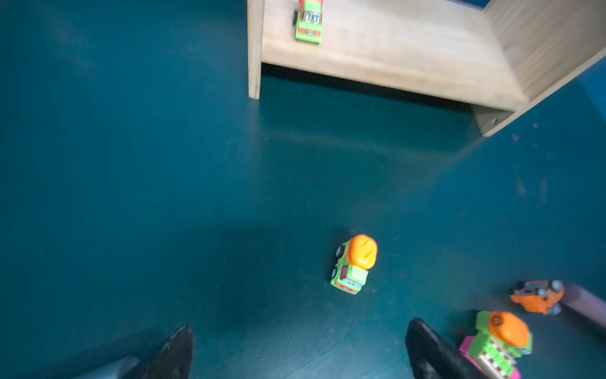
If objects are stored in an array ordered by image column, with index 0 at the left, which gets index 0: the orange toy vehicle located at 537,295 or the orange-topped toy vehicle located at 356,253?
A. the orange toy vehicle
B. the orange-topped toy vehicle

B

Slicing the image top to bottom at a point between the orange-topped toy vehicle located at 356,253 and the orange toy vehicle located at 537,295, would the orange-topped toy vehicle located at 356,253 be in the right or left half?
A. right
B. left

B

